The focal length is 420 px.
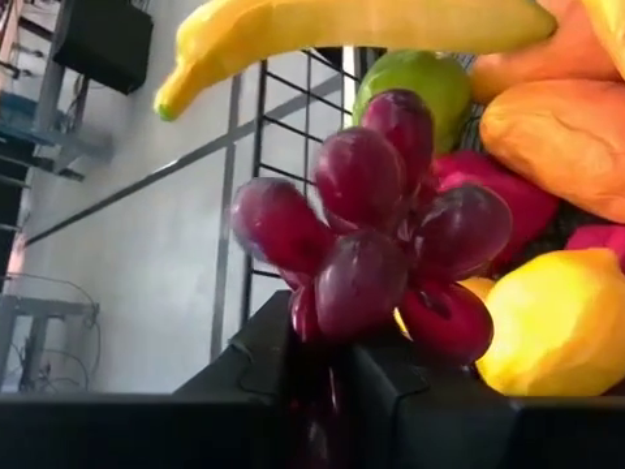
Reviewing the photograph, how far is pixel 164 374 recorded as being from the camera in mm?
1932

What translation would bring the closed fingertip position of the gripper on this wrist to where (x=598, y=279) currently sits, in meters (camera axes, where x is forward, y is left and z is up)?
(0.052, -0.103, 0.004)

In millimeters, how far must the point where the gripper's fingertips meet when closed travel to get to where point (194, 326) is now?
1876

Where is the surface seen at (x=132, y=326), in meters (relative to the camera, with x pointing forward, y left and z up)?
(2.239, 0.996, -0.506)

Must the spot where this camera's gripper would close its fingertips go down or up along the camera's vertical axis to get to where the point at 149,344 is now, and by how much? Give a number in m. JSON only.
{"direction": "down", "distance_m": 0.541}

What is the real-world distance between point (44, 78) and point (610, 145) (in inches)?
131.40

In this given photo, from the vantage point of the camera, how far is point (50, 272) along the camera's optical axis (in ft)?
10.849

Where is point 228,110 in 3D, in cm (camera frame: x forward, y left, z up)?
(208.4, 42.4, 62.1)

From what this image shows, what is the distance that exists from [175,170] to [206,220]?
0.516 meters

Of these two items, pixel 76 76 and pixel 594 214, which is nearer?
pixel 594 214

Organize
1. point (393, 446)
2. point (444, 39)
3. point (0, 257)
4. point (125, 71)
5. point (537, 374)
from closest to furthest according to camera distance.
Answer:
point (393, 446), point (537, 374), point (444, 39), point (125, 71), point (0, 257)

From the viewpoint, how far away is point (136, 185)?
261.7cm

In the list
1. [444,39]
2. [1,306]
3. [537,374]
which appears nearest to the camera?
[537,374]

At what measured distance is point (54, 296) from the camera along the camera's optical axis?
279.4cm

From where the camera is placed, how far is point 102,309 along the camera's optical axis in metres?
2.525

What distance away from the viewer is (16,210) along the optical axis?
375.6cm

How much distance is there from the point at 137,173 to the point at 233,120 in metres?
0.970

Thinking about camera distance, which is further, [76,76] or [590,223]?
[76,76]

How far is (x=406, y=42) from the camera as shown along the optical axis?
0.716 feet

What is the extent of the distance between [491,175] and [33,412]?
21.8cm

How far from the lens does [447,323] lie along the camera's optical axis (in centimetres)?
9.3

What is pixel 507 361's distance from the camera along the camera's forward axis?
17.3cm

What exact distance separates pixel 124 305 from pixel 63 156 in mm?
1472

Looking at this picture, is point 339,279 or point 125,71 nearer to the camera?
point 339,279

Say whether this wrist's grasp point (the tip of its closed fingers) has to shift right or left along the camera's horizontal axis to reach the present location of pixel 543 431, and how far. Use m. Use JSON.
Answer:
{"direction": "right", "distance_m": 0.019}

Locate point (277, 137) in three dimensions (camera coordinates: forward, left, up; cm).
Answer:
(176.8, 14.9, 40.7)

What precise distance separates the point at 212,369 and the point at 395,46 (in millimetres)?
204
